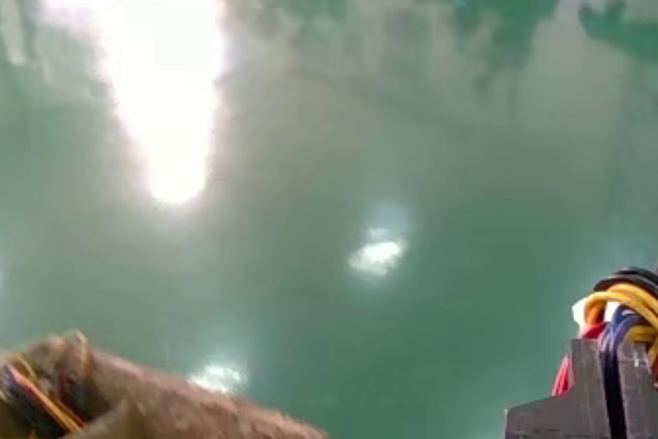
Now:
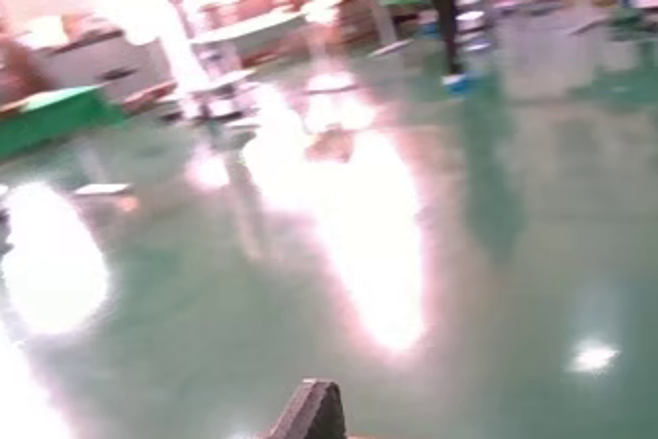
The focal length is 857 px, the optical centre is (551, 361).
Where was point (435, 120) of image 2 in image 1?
out of view
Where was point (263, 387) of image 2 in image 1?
[5, 225]
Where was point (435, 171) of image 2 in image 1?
[248, 30]
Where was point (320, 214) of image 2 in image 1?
[109, 44]
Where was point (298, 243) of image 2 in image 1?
[77, 71]
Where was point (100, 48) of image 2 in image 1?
out of view
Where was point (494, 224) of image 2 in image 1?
[301, 107]
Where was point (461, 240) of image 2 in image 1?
[262, 114]
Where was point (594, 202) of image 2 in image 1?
[407, 112]
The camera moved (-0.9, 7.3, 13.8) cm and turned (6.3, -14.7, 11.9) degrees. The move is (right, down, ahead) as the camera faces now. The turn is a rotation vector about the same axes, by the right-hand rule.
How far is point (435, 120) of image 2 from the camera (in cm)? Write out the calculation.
Match in image 1: out of view, so can't triangulate
Depth: about 522.6 cm
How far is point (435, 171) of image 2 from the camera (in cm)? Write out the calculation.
Match in image 1: (248, 30)
Lens distortion: small
Without the rotation = (248, 30) rotated by (-6.3, 14.7, -11.9) degrees = (438, 191)
Disparity in y = 191 - 171 = 20 px
Pixels from centre = 191 - 361 = -170 px
Depth = (focal length * move down - pixels from centre * move ahead) / disparity = (857 * 7.3 - (-170) * 13.8) / 20 = (6256.1 - (-2346)) / 20 = 8602.1 / 20 = 430.1 cm
